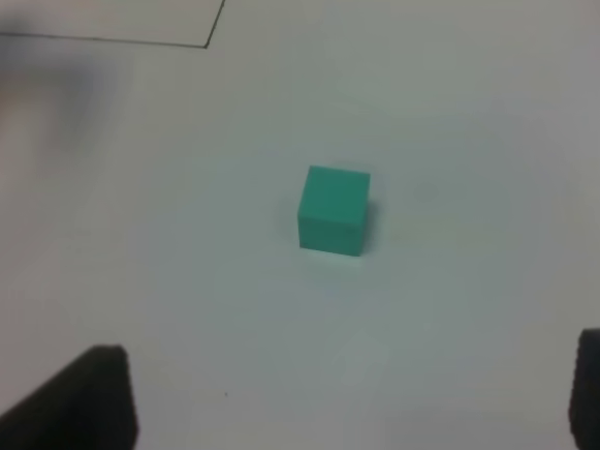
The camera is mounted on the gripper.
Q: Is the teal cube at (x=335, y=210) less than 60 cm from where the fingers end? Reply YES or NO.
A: YES
